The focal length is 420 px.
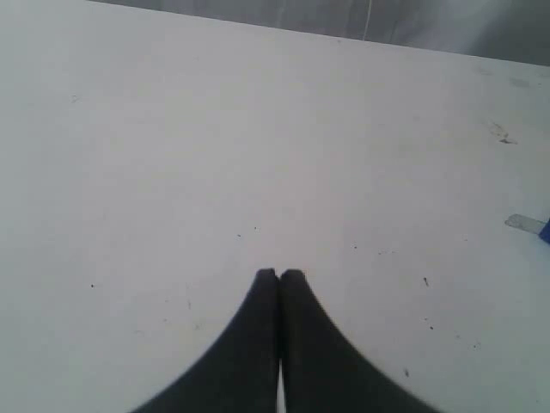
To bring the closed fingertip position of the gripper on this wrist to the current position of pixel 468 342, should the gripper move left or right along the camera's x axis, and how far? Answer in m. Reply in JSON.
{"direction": "right", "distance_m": 0.123}

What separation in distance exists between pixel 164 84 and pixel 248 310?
1.460 ft

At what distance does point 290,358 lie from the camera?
3.03 inches

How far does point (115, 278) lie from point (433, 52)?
58.5 cm

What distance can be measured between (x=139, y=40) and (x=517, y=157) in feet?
1.603

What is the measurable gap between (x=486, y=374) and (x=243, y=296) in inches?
6.11

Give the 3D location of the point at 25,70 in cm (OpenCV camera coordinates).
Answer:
(-28.0, -13.1, 48.2)

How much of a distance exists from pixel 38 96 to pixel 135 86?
0.098 m

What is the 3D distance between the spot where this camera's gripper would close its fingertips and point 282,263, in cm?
18.7

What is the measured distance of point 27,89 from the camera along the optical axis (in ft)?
1.476

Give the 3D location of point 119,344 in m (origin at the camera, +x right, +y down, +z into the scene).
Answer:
(-0.089, 0.091, 0.246)

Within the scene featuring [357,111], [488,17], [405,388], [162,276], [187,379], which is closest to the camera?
[187,379]

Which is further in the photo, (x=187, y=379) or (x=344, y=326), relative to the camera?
(x=344, y=326)

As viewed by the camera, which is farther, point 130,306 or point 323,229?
point 323,229

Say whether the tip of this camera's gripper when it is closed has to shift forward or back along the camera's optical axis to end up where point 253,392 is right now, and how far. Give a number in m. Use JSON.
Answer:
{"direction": "back", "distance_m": 0.056}

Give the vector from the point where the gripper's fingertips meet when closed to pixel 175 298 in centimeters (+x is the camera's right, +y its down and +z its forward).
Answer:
(-6.5, 3.9, 15.4)

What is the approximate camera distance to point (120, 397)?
0.224m

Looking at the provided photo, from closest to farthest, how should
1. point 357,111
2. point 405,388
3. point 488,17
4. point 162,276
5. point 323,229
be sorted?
1. point 405,388
2. point 162,276
3. point 323,229
4. point 357,111
5. point 488,17

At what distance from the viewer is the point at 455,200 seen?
0.387m

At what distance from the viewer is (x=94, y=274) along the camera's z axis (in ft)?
0.923

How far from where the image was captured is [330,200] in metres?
0.368

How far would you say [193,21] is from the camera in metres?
0.660

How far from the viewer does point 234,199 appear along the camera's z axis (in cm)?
35.3

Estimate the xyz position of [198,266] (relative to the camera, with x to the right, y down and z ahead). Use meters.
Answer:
(-0.052, 0.055, 0.295)

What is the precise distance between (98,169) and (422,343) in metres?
0.285

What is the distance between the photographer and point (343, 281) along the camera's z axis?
0.299 metres
